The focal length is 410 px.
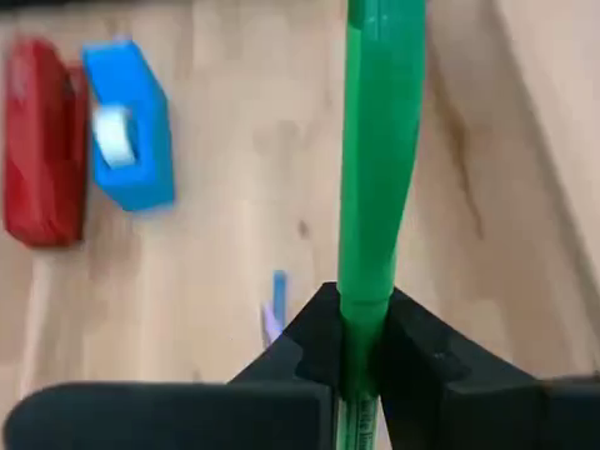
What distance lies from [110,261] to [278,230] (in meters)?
0.136

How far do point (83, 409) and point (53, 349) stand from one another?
326mm

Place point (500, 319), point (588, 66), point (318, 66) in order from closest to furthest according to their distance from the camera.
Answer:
point (588, 66) < point (500, 319) < point (318, 66)

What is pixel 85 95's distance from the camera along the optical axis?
1.201 ft

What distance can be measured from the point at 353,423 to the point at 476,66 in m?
0.372

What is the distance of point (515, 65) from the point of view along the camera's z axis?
0.193m

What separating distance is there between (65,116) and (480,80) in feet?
1.187

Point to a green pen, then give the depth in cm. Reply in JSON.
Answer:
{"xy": [379, 138], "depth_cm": 6.3}

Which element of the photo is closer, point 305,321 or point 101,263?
point 305,321

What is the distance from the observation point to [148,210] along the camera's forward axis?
0.340 meters

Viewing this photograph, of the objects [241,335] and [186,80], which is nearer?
[241,335]

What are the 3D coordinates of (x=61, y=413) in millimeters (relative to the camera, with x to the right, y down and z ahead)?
(-21, 16, 36)

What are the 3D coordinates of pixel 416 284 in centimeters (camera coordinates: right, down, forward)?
(8.9, 4.5, 30.3)

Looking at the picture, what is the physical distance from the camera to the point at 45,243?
31.2 centimetres

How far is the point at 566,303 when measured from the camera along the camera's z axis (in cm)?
29.0

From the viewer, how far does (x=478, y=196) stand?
0.325m

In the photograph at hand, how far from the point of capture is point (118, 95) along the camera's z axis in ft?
1.039

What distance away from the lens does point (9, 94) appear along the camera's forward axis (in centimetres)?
31.4
